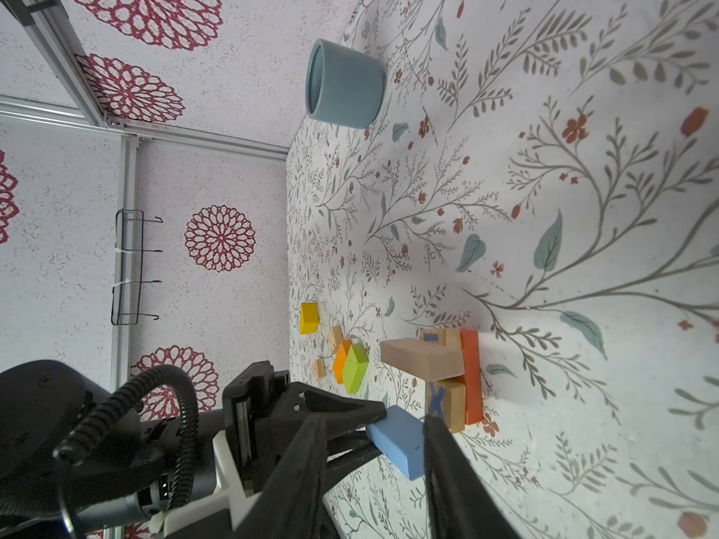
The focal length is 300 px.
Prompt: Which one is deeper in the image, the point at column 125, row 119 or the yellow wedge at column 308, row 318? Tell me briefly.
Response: The point at column 125, row 119, I'd say.

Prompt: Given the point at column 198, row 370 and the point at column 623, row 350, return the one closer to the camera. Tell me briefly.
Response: It looks like the point at column 623, row 350 is nearer.

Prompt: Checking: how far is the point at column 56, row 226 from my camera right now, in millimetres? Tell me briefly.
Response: I'd estimate 693 mm.

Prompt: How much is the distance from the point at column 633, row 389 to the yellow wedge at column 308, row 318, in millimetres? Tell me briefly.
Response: 488 mm or so.

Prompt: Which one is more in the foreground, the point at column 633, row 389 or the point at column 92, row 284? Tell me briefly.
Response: The point at column 633, row 389, it seems.

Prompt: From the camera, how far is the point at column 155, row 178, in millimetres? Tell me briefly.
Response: Close to 779 mm.

